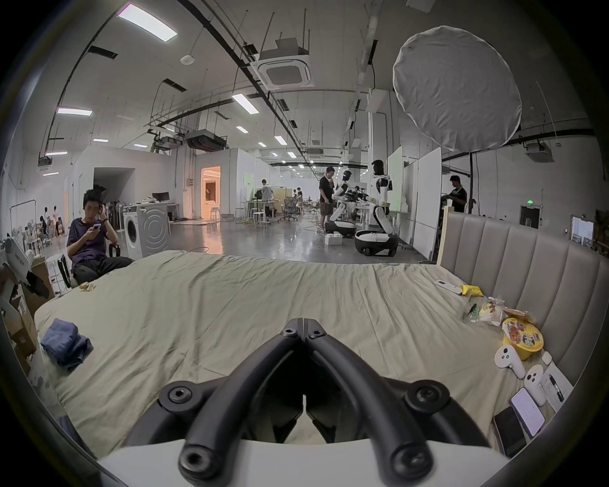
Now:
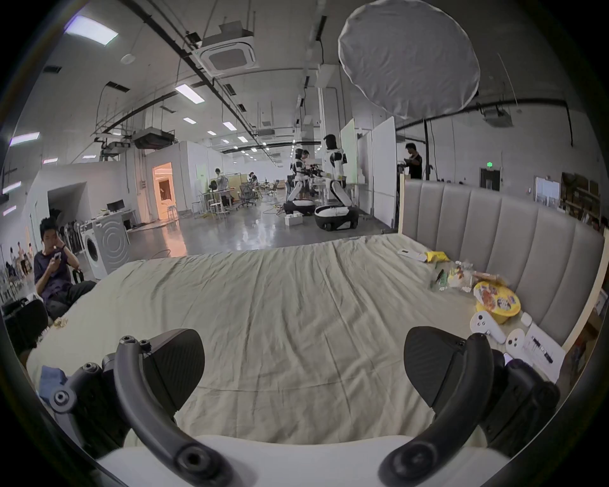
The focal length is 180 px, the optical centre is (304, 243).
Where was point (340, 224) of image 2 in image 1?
[378, 250]
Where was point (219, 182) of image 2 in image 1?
[264, 192]
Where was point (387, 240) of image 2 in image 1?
[425, 270]
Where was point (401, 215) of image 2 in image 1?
[442, 247]
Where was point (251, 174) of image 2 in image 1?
[297, 189]
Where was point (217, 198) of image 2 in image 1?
[260, 207]
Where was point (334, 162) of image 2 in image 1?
[380, 187]
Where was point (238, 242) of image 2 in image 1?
[273, 252]
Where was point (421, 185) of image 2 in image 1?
[463, 218]
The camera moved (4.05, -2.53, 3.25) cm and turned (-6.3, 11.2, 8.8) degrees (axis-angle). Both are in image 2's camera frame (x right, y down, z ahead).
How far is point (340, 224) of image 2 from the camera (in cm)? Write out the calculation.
Match in image 1: (378, 250)
Lens distortion: small
Without the rotation = (378, 250) rotated by (6.3, -11.2, -8.8) degrees = (339, 222)
Parallax in y = 222 - 224 = -2 px, too small to triangulate
Depth by eye: about 279.1 cm
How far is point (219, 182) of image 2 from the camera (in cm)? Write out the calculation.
Match in image 1: (264, 192)
Lens distortion: too large to triangulate
Depth by eye: about 550.0 cm
